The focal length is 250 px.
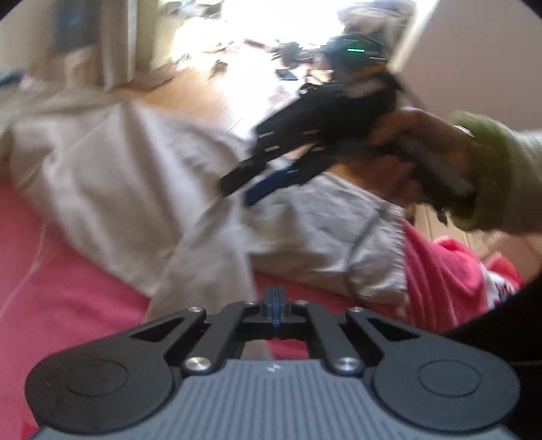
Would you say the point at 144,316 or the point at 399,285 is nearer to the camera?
the point at 144,316

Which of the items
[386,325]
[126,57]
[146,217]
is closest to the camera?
[386,325]

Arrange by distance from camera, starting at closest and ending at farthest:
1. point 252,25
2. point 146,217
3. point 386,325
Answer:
point 386,325, point 146,217, point 252,25

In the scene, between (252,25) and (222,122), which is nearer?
(222,122)

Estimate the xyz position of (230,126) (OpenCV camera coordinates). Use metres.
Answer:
(-0.228, -0.560, 1.256)

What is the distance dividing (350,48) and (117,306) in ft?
1.030

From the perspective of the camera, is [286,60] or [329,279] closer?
[329,279]

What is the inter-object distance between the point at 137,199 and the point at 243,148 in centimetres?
16.6

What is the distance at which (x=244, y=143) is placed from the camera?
1.172ft

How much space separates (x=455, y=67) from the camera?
27.71 inches

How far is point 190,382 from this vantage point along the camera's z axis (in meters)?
0.052

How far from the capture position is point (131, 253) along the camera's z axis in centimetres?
22.6

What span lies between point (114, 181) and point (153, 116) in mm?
149

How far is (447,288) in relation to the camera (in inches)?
12.19

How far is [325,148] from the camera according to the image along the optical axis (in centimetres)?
21.1

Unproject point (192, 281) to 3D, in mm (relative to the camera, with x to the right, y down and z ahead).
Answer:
(-70, 44, 211)

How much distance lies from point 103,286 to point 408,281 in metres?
0.359

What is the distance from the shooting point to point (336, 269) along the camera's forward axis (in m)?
0.269

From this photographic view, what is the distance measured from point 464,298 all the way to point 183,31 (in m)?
2.171

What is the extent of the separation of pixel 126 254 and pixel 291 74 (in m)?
1.810

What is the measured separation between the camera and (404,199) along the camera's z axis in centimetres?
18.9

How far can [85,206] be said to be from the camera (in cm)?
22.9

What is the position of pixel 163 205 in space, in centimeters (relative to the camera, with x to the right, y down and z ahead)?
(-12.1, -2.8, 26.2)
